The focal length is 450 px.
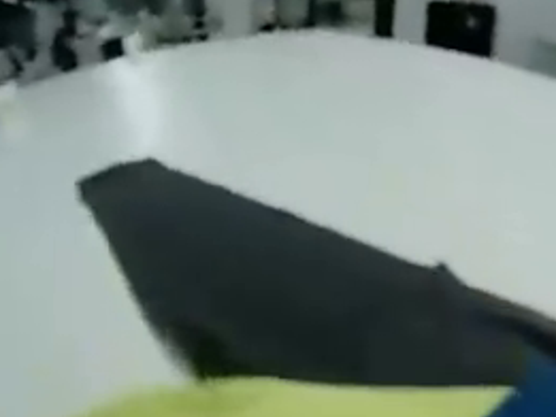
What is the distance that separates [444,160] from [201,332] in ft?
0.952

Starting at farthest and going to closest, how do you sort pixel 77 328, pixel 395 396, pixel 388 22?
1. pixel 388 22
2. pixel 77 328
3. pixel 395 396

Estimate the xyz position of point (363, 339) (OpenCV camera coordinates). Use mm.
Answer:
(39, 61, 201)

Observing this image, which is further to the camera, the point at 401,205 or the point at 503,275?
the point at 401,205

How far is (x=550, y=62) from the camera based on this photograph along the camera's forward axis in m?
2.283

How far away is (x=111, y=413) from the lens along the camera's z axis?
17.4 cm

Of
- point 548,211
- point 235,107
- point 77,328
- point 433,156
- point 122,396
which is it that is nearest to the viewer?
point 122,396

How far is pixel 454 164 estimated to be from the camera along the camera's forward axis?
0.392 metres

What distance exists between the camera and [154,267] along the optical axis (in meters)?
0.278

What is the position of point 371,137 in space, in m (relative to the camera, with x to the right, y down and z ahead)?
(0.098, -0.077, 0.468)

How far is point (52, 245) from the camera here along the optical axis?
12.63 inches

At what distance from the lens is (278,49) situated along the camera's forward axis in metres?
1.148

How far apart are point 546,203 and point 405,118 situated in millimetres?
246

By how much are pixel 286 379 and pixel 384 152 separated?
0.969 feet

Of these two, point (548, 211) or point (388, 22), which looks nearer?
point (548, 211)

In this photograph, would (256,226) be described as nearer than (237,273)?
No

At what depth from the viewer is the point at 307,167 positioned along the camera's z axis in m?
0.403

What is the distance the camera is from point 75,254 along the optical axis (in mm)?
305

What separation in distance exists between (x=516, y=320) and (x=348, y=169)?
22.2 centimetres

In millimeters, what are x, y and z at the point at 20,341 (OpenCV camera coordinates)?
(-159, 70, 227)

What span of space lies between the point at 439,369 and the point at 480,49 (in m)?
2.455

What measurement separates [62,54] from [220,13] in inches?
75.02

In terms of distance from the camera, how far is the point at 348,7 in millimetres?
4859
